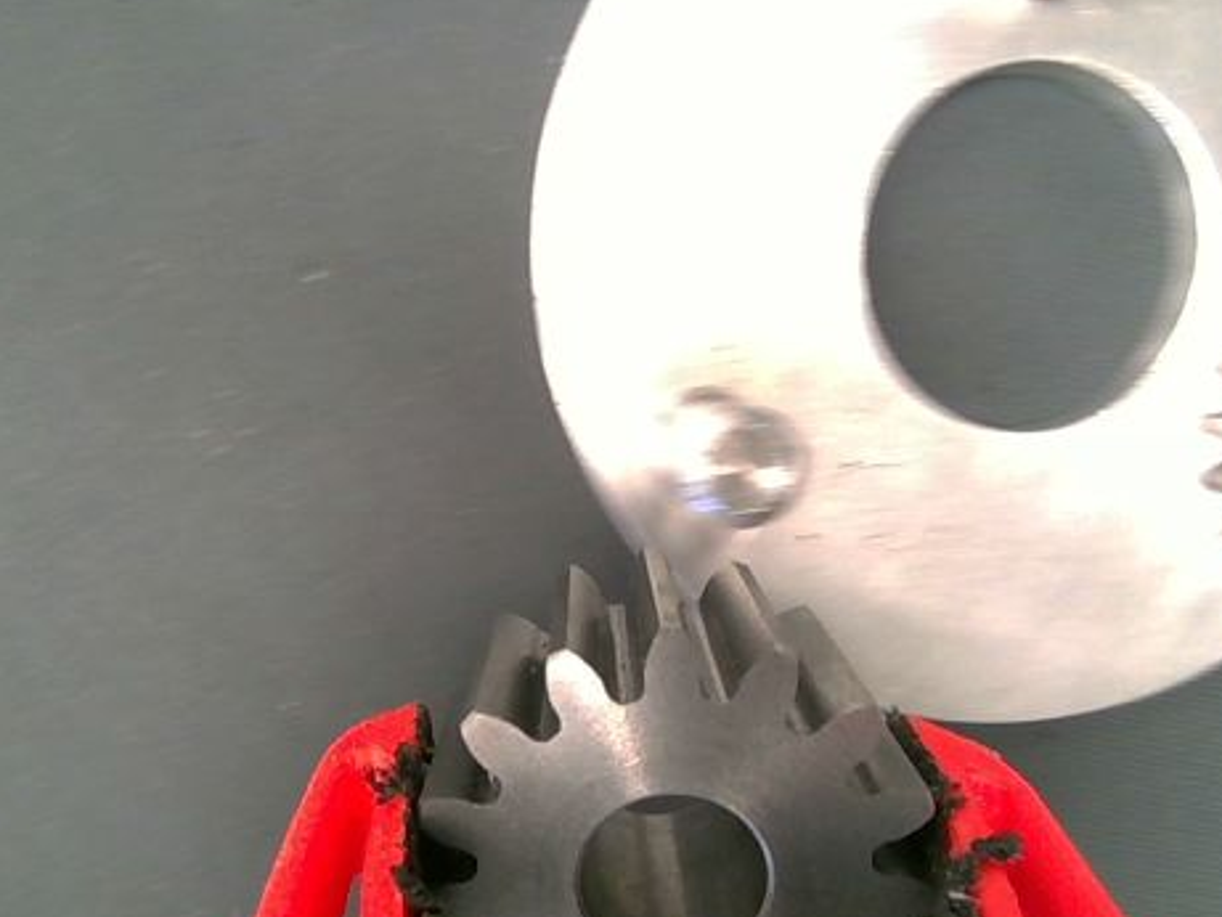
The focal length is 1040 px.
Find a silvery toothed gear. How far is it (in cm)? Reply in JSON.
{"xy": [613, 841], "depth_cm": 9.0}
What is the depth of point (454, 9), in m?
0.139
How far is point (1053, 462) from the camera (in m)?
0.148
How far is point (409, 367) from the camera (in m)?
0.146
